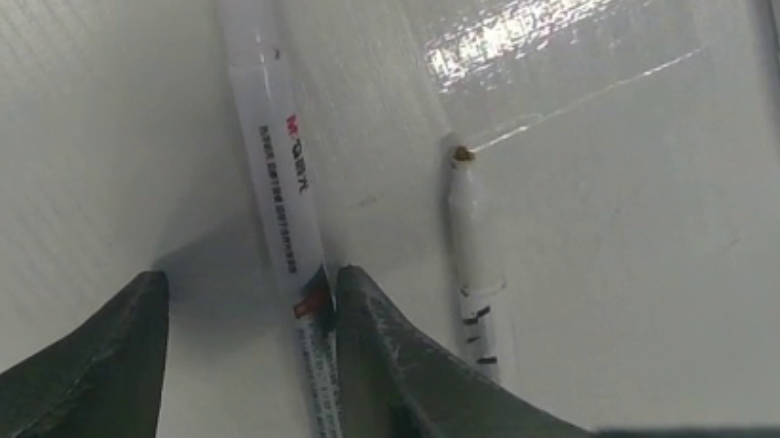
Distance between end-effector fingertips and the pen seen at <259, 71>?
approximately 1.7 inches
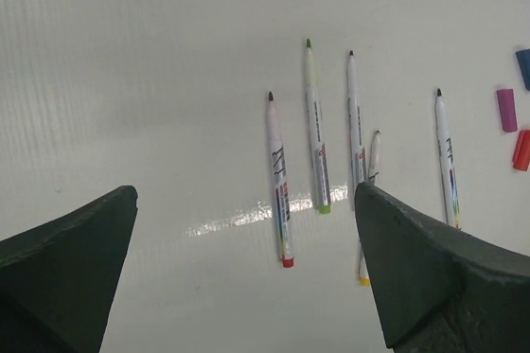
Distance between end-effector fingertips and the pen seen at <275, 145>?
approximately 5.1 inches
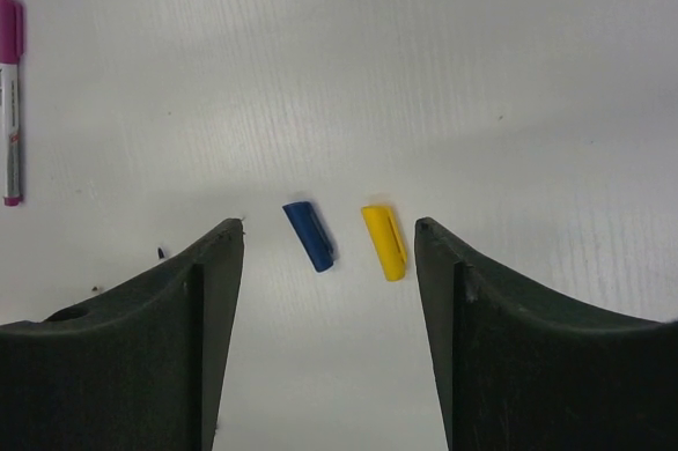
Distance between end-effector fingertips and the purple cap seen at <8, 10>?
approximately 10.7 inches
